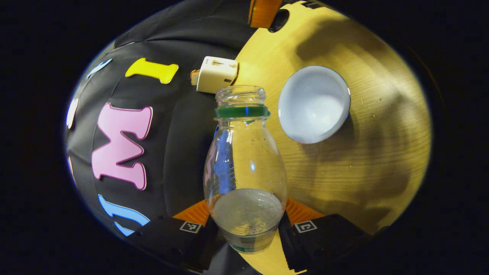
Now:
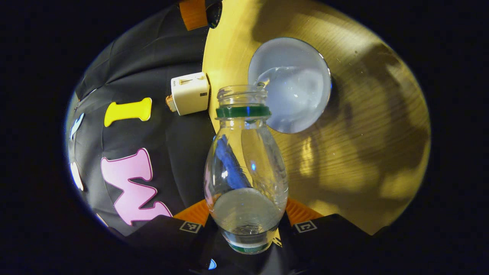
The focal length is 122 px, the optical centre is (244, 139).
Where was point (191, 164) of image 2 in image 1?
[186, 138]
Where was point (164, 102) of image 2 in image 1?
[188, 74]
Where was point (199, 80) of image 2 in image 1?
[231, 66]
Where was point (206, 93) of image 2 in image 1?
[230, 80]
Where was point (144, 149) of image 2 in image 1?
[151, 108]
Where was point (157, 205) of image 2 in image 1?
[136, 166]
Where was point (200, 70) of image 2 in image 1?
[234, 58]
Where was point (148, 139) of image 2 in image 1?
[158, 101]
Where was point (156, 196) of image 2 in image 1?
[140, 156]
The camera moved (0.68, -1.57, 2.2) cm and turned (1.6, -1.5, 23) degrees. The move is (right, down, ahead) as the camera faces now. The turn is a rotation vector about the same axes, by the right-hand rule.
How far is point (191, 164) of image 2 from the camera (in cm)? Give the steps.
In image 1: (186, 138)
Lens distortion: too large to triangulate
Depth by eye ≈ 44.4 cm
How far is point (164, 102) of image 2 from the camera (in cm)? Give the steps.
In image 1: (188, 74)
Lens distortion: too large to triangulate
Depth by eye ≈ 45.5 cm
